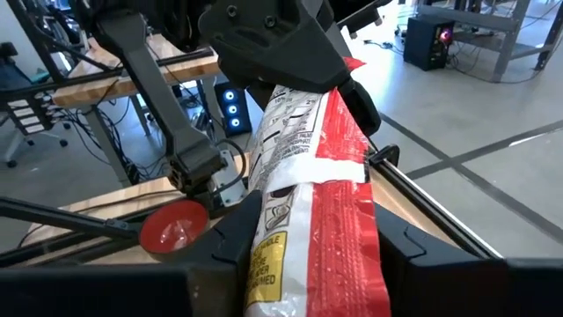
### If I'm looking through this camera, how far away is the surface at <517, 205>?
a. 5.2 feet b. 2.4 feet c. 1.1 feet d. 0.5 feet
a. 5.2 feet

### Using depth, how far is the surface at <129, 84> from the surface at <202, 211>?
a. 3.7 feet b. 0.6 feet c. 1.0 feet d. 2.0 feet
a. 3.7 feet

### Quick one: depth of the surface at <103, 37>?
a. 6.2 feet b. 2.9 feet c. 1.4 feet d. 13.1 feet
c. 1.4 feet

### which is nearer, the surface at <129, 84> or the surface at <202, 211>
a. the surface at <202, 211> b. the surface at <129, 84>
a. the surface at <202, 211>

